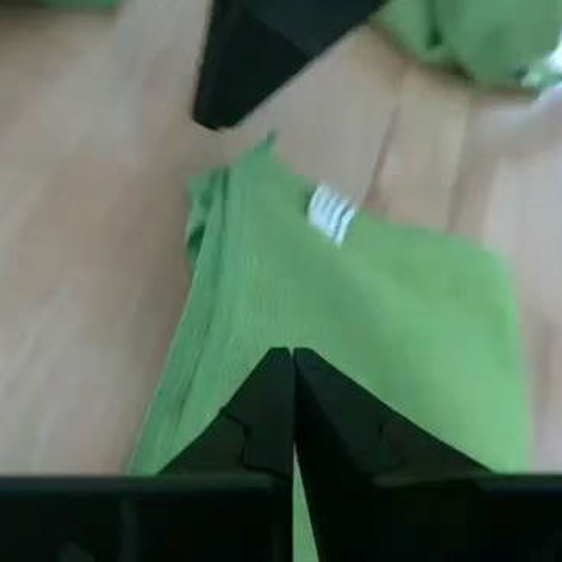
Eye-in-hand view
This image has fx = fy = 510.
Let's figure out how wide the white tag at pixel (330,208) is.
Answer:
20 millimeters
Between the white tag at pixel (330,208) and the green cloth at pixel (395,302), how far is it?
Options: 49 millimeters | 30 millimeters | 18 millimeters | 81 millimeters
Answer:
49 millimeters
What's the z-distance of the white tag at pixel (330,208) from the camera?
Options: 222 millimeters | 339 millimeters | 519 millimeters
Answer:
222 millimeters
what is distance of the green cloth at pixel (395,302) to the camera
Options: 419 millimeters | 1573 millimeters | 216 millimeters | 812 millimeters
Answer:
216 millimeters
